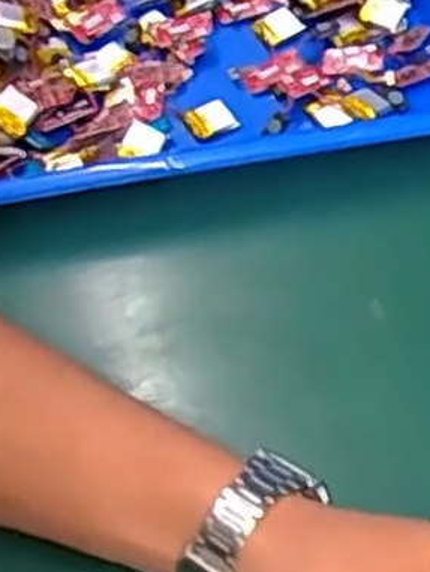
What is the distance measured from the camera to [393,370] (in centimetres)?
43.1

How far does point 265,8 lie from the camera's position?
548 millimetres

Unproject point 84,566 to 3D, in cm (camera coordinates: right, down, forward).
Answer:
(-4.7, 10.0, 37.8)

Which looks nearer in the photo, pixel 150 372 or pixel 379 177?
pixel 150 372

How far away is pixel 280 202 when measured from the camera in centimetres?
50.0

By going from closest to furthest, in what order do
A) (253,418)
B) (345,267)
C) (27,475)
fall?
(27,475) → (253,418) → (345,267)

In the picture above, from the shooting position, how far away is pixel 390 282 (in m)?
0.458

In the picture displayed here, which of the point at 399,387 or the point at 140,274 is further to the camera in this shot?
the point at 140,274

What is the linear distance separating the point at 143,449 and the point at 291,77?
0.241 meters

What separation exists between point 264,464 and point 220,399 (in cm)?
7.8

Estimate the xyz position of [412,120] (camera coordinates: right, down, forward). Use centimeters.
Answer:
(9.1, -7.6, 47.9)

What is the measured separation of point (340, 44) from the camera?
1.723ft

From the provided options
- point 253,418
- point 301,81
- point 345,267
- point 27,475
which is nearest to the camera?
point 27,475

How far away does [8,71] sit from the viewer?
0.500m

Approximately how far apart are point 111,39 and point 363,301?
0.199 meters

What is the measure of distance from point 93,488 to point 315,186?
0.213 m

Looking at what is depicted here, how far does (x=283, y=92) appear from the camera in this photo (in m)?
0.515

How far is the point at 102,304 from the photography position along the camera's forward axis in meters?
0.455

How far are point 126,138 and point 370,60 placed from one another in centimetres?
13.1

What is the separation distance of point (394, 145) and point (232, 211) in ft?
0.284

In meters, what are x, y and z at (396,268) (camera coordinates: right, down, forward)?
(0.080, -0.008, 0.463)

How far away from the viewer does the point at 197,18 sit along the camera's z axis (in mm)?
534
